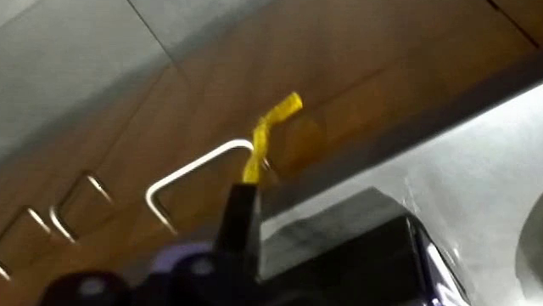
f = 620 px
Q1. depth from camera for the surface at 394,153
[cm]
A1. 35.2 centimeters

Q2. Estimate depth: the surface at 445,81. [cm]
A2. 43.0 centimeters

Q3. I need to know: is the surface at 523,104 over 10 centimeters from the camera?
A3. yes

